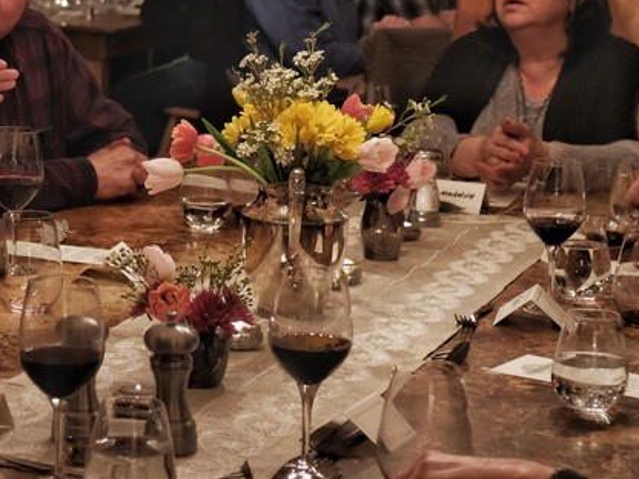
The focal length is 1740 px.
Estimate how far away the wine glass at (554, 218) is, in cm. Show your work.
Endpoints: (544, 159), (552, 264)
Actual size ≈ 15.7 cm
Size in pixels = √((552 - 544)² + (264 - 159)²) = 105 px
Distance from the camera = focal length × actual size / size in pixels = 1740 × 15.7 / 105 = 260.2 cm
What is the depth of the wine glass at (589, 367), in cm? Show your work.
Endpoints: (588, 307), (588, 423)
Actual size ≈ 13.4 cm
Size in pixels = 423 - 307 = 116 px
Distance from the camera = focal length × actual size / size in pixels = 1740 × 13.4 / 116 = 201.0 cm
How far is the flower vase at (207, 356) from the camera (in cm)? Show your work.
Endpoints: (214, 330), (206, 389)
Actual size ≈ 7.1 cm
Size in pixels = √((214 - 206)² + (389 - 330)²) = 60 px
Distance from the camera = focal length × actual size / size in pixels = 1740 × 7.1 / 60 = 205.9 cm
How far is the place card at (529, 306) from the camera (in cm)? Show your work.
Endpoints: (493, 317), (574, 323)
Actual size ≈ 11.5 cm
Size in pixels = √((574 - 493)² + (323 - 317)²) = 81 px
Distance from the camera = focal length × actual size / size in pixels = 1740 × 11.5 / 81 = 247.0 cm
